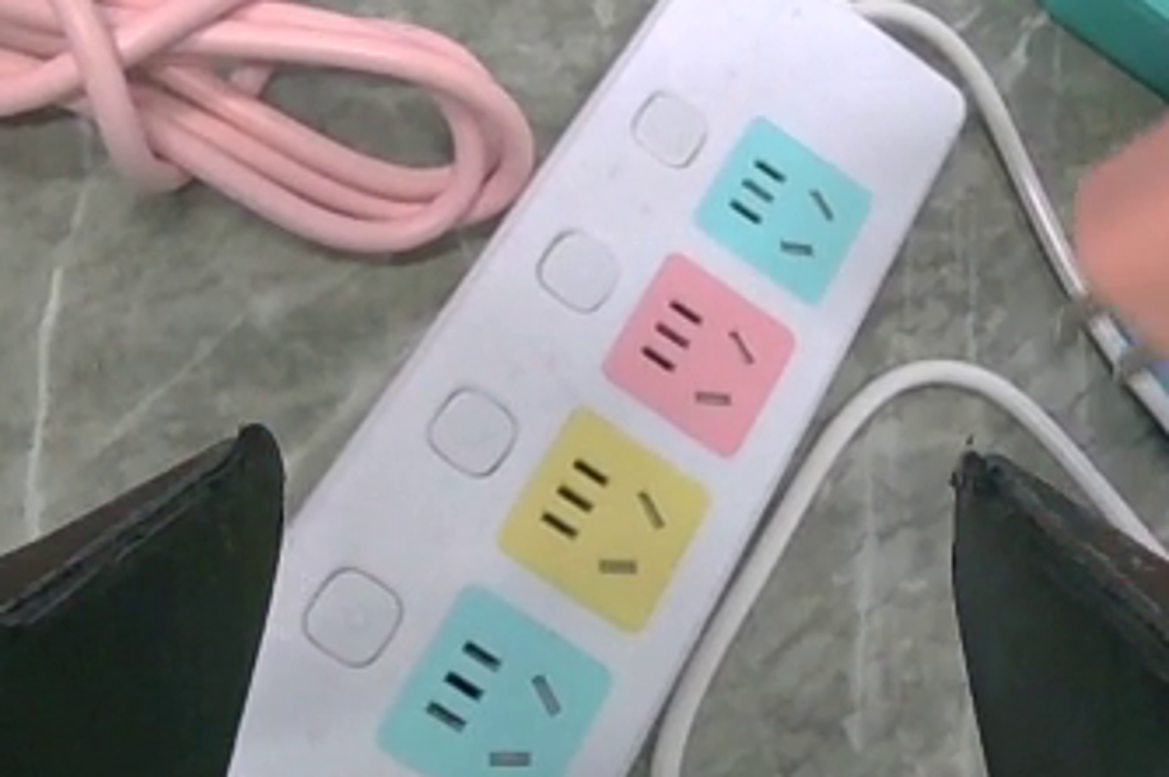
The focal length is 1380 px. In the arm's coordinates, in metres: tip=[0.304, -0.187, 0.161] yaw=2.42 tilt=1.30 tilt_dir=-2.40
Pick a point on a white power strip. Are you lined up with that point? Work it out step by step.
White power strip: pixel (512, 558)
Where the gripper would land if it went straight down: (395, 634)
Gap right in the image ≈ 0.021 m
Gap up in the image ≈ 0.016 m
Image right, in the arm's axes = (cos(yaw), sin(yaw)) = (cos(2.42), sin(2.42)) = (-0.751, 0.661)
Image up, in the arm's axes = (-sin(yaw), cos(yaw)) = (-0.661, -0.751)
Move = gap right * image right + gap up * image up = 0.021 * (-0.751, 0.661) + 0.016 * (-0.661, -0.751) = (-0.026, 0.002) m
Goal = tip + move = (0.304, -0.187) + (-0.026, 0.002) = (0.278, -0.185) m
Length of the move = sqrt((-0.026)^2 + 0.002^2) = 0.026 m
Lined up (within 0.02 m)? 0.026 >= 0.02, so no
